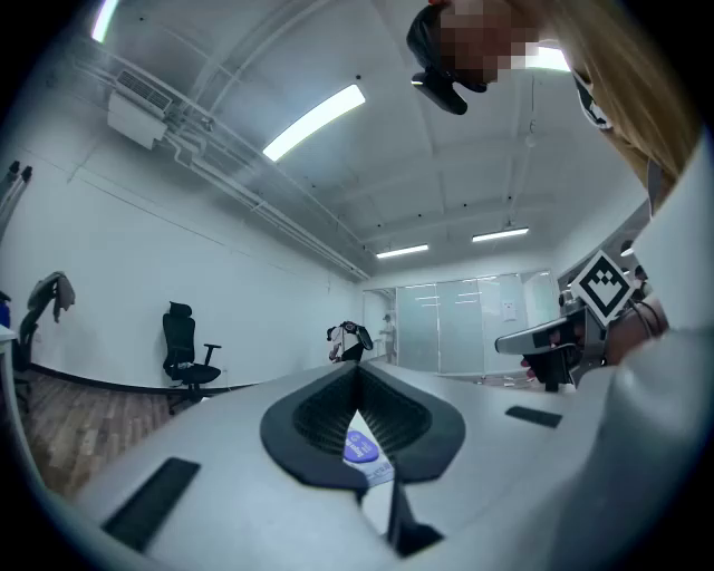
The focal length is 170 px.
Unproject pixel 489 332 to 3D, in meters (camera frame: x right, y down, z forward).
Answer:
(3.091, 1.182, 3.162)

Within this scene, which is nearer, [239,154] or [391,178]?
[239,154]

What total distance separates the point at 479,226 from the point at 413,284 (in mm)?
2294

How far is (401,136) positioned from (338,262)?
9.266 ft

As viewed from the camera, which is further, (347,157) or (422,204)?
(422,204)

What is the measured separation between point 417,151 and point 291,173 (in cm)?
215.3

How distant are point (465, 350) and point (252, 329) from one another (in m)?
4.332

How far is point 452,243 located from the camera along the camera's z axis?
13.507ft

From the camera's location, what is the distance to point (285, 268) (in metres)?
2.992

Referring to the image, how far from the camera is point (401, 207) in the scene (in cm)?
342.7

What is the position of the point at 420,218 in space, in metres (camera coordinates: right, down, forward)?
(1.536, -1.486, 3.646)

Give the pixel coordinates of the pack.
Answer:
[359, 449]

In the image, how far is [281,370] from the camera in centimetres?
263.1

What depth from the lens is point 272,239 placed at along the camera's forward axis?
2.792 meters

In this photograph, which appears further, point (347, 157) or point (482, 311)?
point (482, 311)

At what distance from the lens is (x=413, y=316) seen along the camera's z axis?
4.145 metres

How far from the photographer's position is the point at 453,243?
4.101 m

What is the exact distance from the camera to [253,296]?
2.391m
